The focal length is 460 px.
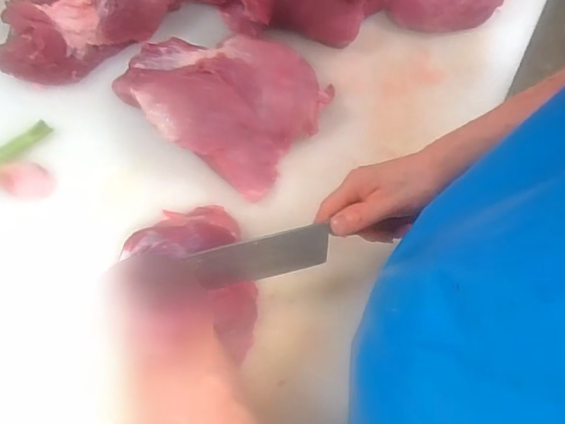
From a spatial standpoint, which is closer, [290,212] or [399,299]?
[399,299]

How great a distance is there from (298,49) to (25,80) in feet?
1.247

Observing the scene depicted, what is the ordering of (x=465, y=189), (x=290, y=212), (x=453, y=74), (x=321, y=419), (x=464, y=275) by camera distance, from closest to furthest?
(x=464, y=275) < (x=465, y=189) < (x=321, y=419) < (x=290, y=212) < (x=453, y=74)

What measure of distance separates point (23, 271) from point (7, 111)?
0.217m

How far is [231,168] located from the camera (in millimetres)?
579

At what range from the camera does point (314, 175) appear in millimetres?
611

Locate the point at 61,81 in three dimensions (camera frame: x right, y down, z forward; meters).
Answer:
(-0.309, -0.183, 0.650)

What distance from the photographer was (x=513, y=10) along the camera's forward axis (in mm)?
695

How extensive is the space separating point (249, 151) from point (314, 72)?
14.2cm

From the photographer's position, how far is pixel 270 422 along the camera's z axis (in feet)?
1.616

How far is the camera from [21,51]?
0.620 m

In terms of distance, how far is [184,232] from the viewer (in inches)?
20.50

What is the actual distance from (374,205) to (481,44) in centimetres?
40.4

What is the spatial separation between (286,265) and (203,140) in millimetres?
187

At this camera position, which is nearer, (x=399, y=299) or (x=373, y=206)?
(x=399, y=299)

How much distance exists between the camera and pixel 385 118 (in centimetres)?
63.3

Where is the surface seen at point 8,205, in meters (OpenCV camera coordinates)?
(-0.338, -0.009, 0.578)

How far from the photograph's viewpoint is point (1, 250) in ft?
1.860

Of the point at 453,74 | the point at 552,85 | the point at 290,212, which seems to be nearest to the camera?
the point at 552,85

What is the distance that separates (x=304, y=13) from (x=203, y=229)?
1.053ft

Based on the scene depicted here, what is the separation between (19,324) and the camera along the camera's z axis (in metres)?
0.549

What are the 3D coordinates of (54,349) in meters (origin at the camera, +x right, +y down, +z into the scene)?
(-0.261, 0.157, 0.540)
